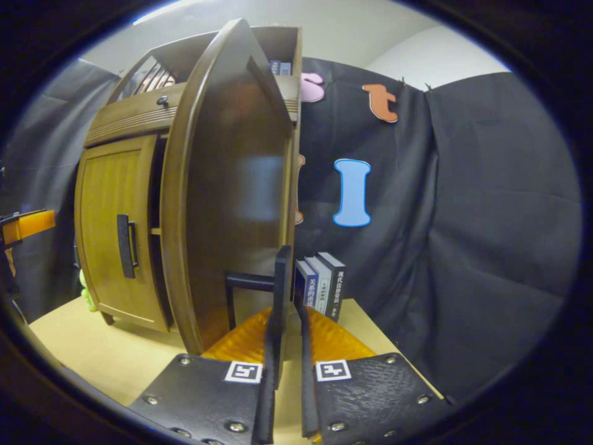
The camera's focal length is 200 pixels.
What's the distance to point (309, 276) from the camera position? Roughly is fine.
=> 27 centimeters
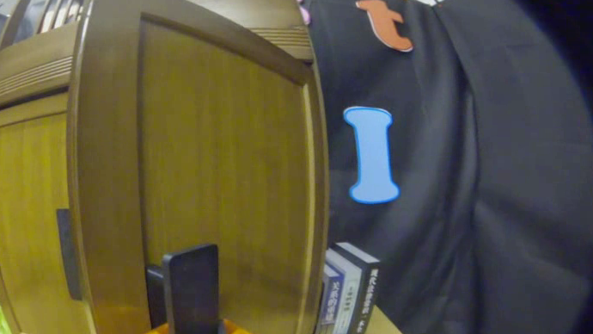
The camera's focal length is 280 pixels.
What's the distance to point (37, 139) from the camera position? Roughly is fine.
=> 15 centimeters
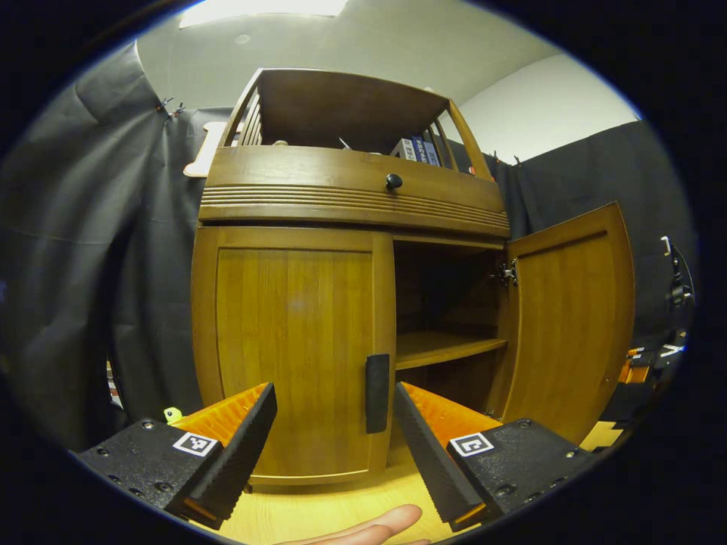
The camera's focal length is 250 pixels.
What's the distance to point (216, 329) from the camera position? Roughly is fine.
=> 22 centimeters
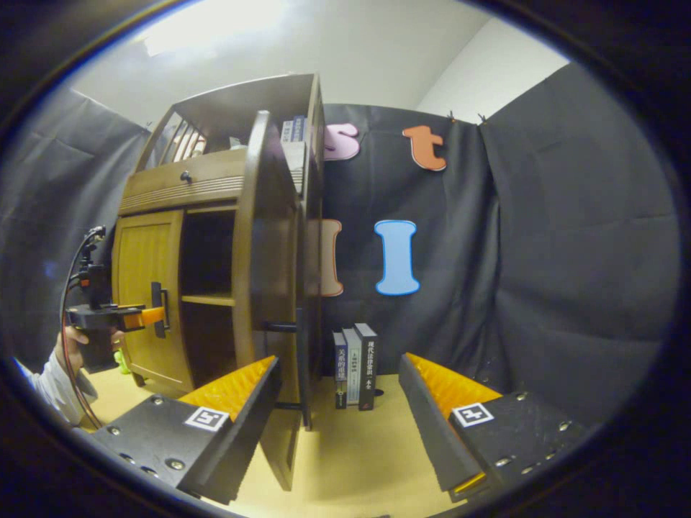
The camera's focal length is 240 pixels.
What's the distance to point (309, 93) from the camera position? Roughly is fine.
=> 60 centimeters
